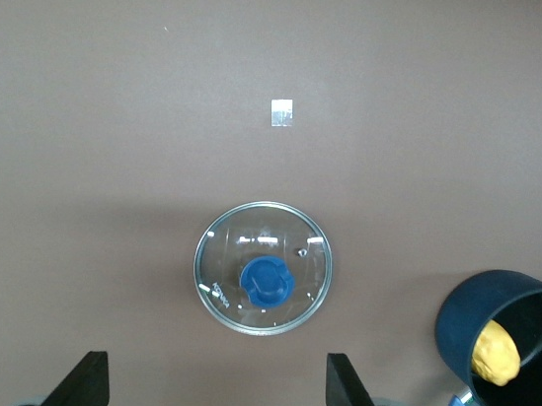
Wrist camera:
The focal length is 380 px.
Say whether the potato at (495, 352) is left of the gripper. no
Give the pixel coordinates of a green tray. I can't answer that: there isn't a green tray in the photo.
